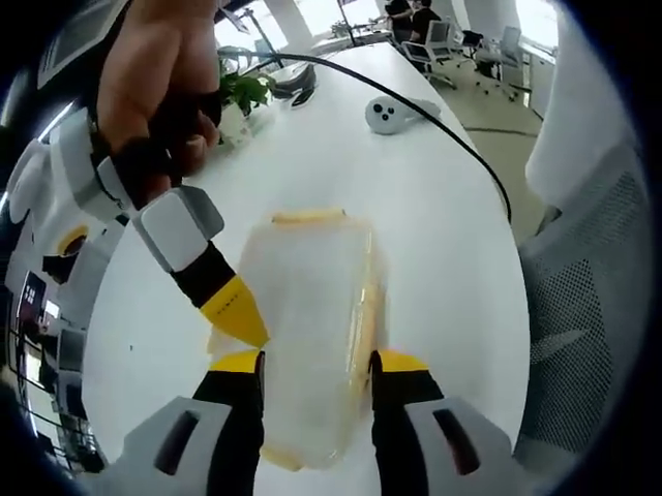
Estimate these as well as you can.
Let me know the depth of the white table at column 445, row 238. No need to be exact.
about 0.20 m
Let me know the depth of the potted plant at column 243, row 93. No need to be exact.
about 0.42 m
Let me know the depth of the spot at column 502, row 245. No need to be exact.
about 0.17 m
